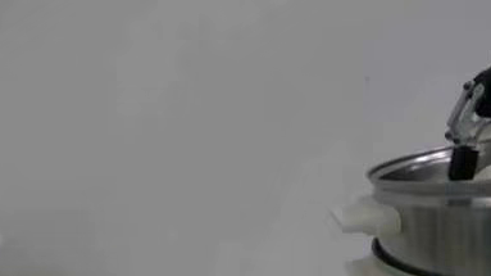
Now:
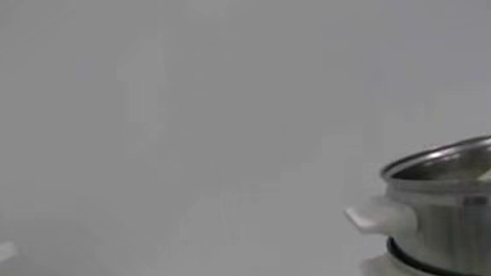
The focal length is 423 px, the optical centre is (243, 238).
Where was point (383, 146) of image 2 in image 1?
[374, 149]
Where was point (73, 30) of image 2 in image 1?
[67, 21]
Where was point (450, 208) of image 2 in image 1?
[434, 209]
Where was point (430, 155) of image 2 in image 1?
[418, 159]
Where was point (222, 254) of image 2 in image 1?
[210, 252]
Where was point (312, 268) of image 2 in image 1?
[299, 269]
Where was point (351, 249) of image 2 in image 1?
[339, 251]
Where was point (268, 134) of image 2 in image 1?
[260, 132]
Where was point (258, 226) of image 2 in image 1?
[247, 225]
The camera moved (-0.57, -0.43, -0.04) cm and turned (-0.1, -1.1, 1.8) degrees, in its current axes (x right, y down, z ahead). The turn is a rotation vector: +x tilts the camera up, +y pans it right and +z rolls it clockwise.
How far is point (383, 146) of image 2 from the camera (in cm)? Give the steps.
In image 1: (374, 149)
Lens distortion: small
Without the rotation = (374, 149) rotated by (0.1, 1.1, -1.8) degrees = (380, 143)
Disparity in x = 380 - 383 = -3 px, too small to triangulate
Depth ≈ 64.9 cm
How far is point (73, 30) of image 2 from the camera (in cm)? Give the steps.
In image 1: (67, 21)
Lens distortion: small
Without the rotation = (67, 21) rotated by (0.1, 1.1, -1.8) degrees = (70, 27)
Disparity in x = 70 - 73 = -3 px, too small to triangulate
Depth ≈ 63.3 cm
